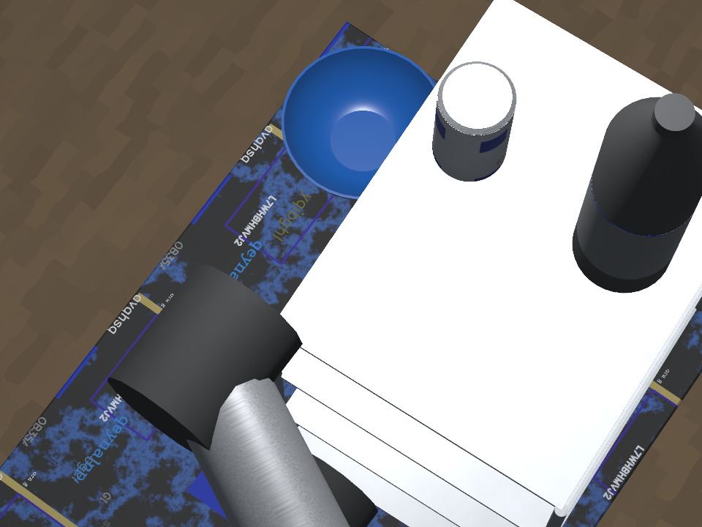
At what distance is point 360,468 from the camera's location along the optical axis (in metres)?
2.283

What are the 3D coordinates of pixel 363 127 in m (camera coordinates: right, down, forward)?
(0.014, -0.151, 2.402)

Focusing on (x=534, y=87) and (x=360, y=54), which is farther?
(x=360, y=54)

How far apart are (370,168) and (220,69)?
40.03 inches

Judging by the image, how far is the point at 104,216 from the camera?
10.776 ft

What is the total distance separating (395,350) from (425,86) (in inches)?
23.23

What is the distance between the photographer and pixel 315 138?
2.392 metres

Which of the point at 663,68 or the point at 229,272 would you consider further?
the point at 663,68

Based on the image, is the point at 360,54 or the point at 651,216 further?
the point at 360,54

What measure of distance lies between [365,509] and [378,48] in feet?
1.861

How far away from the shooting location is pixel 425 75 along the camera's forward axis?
2360 millimetres

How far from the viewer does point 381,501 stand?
2272 millimetres

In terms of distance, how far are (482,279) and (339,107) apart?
58.6 cm

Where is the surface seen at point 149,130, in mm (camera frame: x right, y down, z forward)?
(-312, -205, 3328)

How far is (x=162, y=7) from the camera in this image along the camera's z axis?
3.391 metres

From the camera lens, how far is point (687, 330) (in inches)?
91.96

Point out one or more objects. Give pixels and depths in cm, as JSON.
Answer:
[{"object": "can", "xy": [473, 121], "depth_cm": 178.1}]

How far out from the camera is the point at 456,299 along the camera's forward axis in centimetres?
186.1
